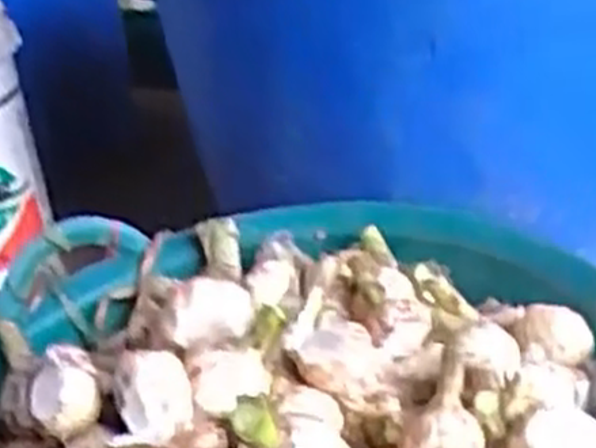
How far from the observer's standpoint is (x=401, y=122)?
126.9 centimetres

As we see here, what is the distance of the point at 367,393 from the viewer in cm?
64.6

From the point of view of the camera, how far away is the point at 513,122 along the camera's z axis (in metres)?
1.22

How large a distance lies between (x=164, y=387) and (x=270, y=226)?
0.35 metres

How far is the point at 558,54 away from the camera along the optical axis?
3.694 ft

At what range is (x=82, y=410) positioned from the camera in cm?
61.8

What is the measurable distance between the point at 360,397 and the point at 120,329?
32.6cm

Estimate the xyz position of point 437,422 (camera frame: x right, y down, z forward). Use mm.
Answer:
(81, 115, 594)

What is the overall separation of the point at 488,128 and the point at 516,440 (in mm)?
688

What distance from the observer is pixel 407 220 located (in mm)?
883

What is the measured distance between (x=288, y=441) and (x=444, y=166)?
81.0cm

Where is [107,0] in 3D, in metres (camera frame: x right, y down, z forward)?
(-0.309, -0.363, 1.821)

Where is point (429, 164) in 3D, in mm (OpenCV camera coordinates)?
(164, -72, 1299)

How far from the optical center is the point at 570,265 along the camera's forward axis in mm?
791

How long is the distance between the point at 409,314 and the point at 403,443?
14.9cm

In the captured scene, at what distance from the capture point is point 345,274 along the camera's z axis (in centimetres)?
79.4

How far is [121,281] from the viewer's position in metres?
0.90
